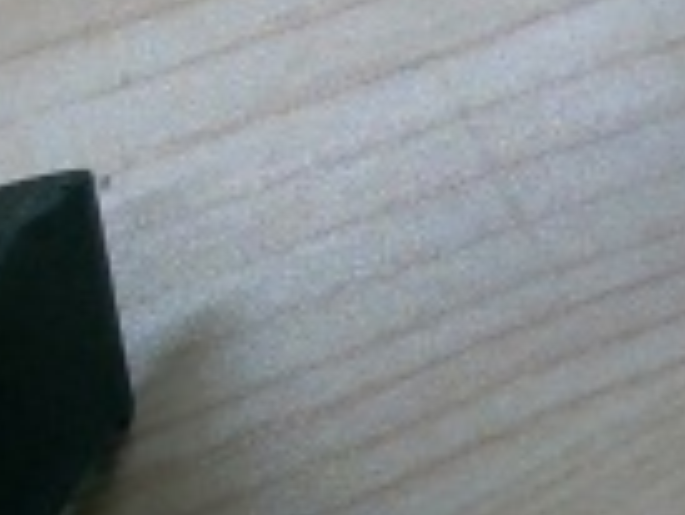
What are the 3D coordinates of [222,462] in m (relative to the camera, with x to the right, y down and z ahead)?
(-0.010, 0.017, 0.097)

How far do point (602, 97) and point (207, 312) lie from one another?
4.2 centimetres

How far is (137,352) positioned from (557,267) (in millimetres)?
38

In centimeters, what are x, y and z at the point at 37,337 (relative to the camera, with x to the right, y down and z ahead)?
(-2.0, 0.5, 7.9)

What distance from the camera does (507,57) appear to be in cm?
10.7

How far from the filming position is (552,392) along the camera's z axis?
9.4cm

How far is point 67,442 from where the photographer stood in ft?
0.27

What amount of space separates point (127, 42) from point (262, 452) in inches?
1.76

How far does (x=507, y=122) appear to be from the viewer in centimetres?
10.4

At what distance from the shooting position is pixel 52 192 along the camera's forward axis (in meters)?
0.08

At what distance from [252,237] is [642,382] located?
0.04 meters

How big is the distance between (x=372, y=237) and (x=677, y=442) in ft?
0.11

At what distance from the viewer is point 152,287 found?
10.5 cm

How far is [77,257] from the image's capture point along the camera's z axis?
3.30 inches

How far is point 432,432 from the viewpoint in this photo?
0.10 metres

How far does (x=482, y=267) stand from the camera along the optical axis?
0.326 ft

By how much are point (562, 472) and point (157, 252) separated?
0.04 m

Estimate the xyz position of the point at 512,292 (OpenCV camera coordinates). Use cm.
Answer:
(1.6, 0.3, 9.8)
